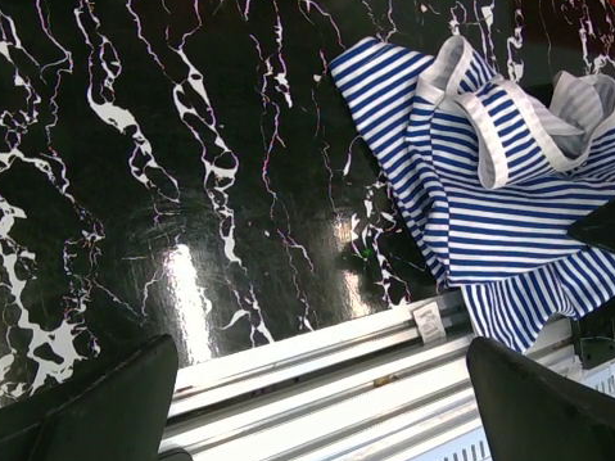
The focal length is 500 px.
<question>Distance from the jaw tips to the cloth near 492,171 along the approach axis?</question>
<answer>0.255 m forward.</answer>
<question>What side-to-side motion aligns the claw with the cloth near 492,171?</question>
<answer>0.131 m right to line up with the cloth near 492,171.</answer>
